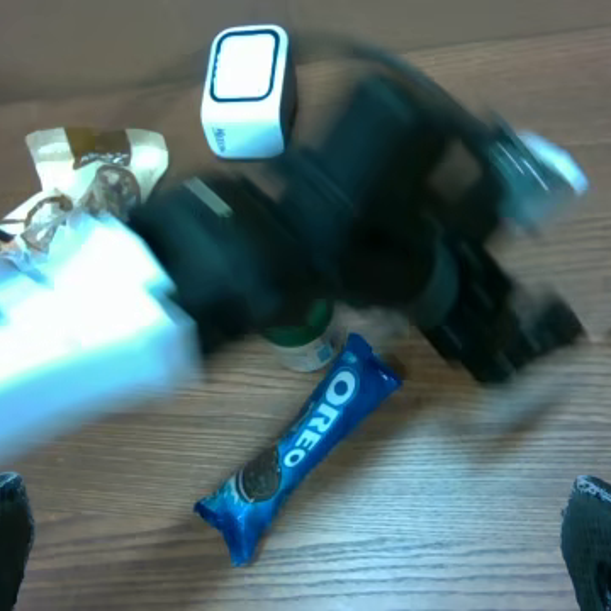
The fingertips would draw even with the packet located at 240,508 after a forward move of 237 millimetres.
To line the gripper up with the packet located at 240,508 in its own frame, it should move 42 millimetres left and 238 millimetres down.
